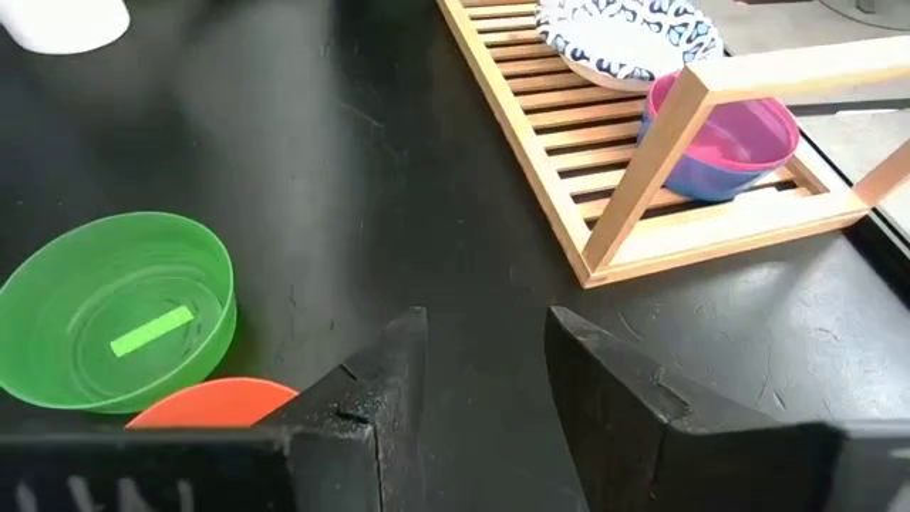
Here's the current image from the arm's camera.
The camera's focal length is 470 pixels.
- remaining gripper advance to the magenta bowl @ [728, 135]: 32.1 cm
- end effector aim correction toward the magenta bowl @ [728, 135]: 23.0 cm right, then 1.4 cm up
